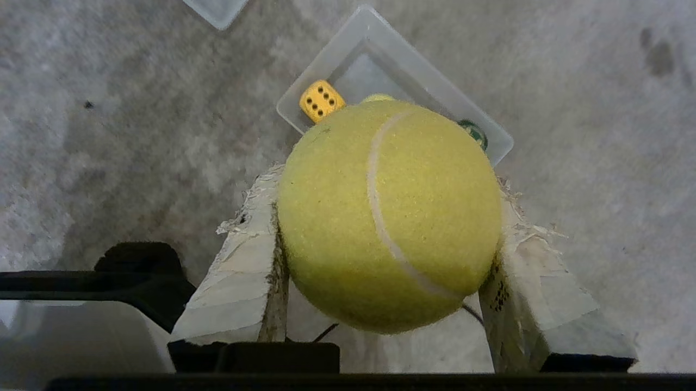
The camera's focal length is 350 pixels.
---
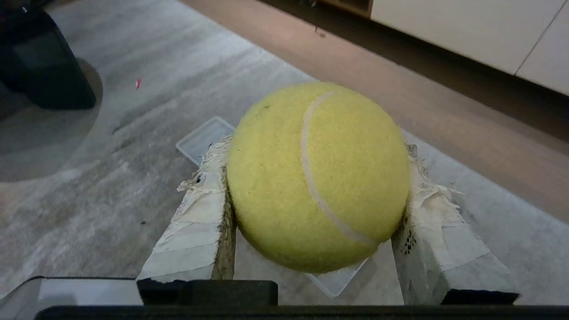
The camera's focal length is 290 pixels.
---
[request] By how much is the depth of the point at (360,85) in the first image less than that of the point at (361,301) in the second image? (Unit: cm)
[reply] 13.3 cm
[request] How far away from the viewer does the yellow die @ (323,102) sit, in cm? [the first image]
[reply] 47.5 cm
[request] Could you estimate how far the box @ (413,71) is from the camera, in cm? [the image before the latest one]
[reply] 49.6 cm
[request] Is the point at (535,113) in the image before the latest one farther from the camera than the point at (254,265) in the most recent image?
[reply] No
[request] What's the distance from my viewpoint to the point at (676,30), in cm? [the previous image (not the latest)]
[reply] 50.0 cm
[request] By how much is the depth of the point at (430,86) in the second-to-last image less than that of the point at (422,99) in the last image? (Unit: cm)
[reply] 56.6 cm
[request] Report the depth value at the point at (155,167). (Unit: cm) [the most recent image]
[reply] 91.2 cm
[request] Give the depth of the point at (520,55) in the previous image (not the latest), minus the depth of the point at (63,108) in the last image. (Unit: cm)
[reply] -59.2 cm
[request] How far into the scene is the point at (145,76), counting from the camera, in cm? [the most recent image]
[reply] 121.7 cm
